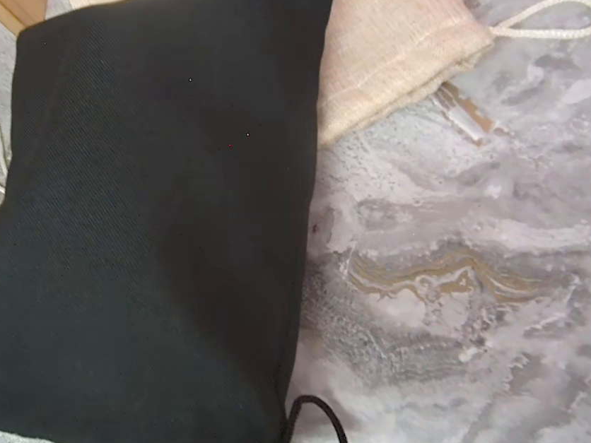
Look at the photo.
Prompt: Estimate how far from the lens the surface at (170, 71) is. In cm, please. Leave out the unit.
Response: 22.7

Prompt: please estimate depth for the surface at (32, 230)
In cm, please. Leave out the unit.
Response: 18.8

Prompt: How far does the camera sit from the surface at (96, 156)? In cm, please. Leave out the unit.
Response: 20.1

Prompt: Taking depth into account, what's the distance between the surface at (170, 71) and the surface at (199, 49)? In cm, please. Leave out the unit.
Response: 2.2

Prompt: Measure how far the surface at (96, 156) and the surface at (88, 359) are from each other. In cm, please. Leave out the unit.
Response: 8.3

Prompt: Need depth of the surface at (88, 359) from the camera. In cm, please. Leave out the unit.
Response: 17.9

Prompt: i need the depth for the surface at (336, 331)
In cm, please. Leave out the unit.
Response: 23.1

Prompt: What distance is the surface at (432, 275) from the camera at? In cm, please. Leave out the unit.
Response: 23.1

